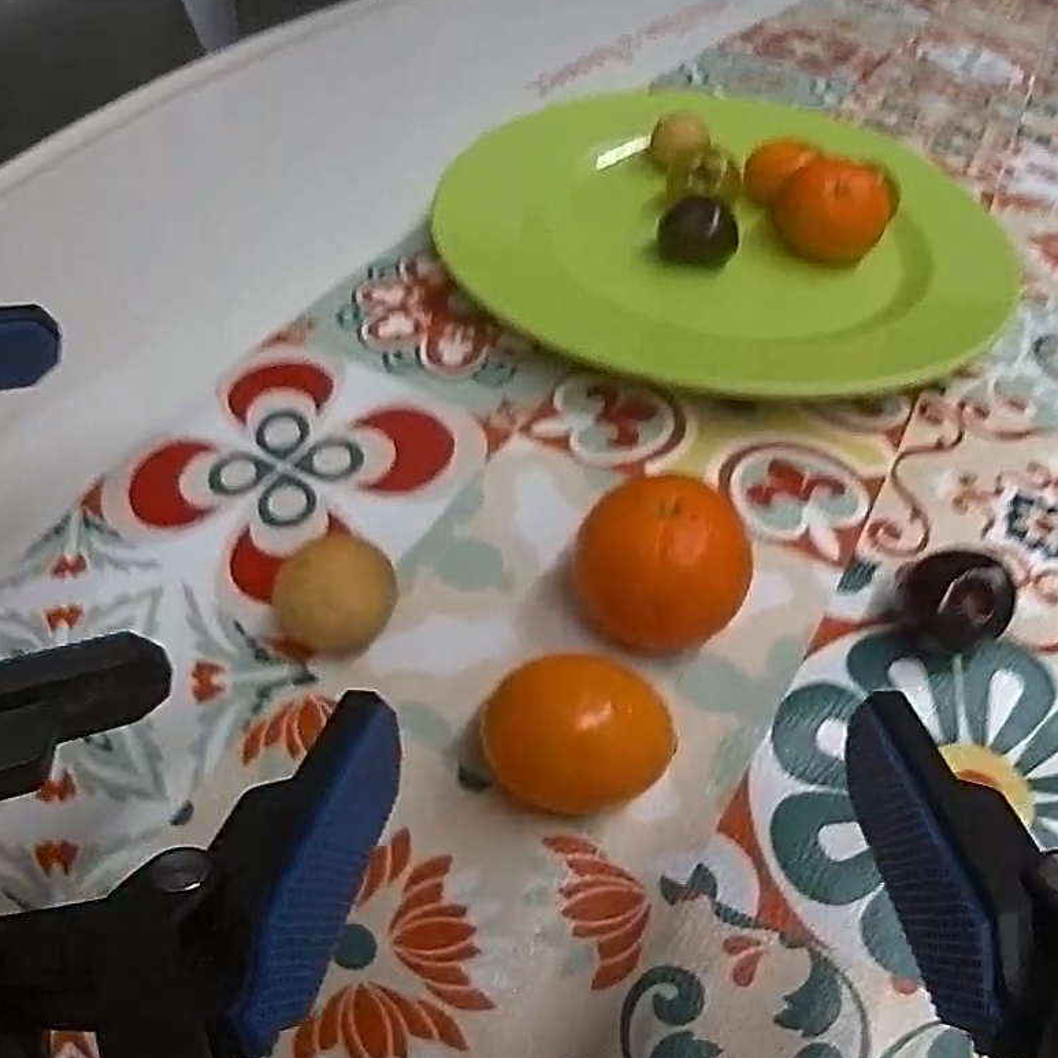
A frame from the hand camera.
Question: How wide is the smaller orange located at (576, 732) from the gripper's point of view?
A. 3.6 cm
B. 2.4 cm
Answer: A. 3.6 cm

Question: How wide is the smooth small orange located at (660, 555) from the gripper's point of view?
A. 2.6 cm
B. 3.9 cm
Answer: B. 3.9 cm

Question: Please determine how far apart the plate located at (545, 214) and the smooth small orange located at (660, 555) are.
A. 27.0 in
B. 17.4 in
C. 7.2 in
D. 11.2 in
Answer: C. 7.2 in

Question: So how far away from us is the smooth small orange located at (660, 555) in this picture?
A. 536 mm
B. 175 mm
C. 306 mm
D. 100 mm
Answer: B. 175 mm

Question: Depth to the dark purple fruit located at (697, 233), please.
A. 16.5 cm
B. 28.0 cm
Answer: B. 28.0 cm

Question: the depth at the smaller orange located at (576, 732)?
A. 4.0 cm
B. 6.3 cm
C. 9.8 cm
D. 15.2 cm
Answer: D. 15.2 cm

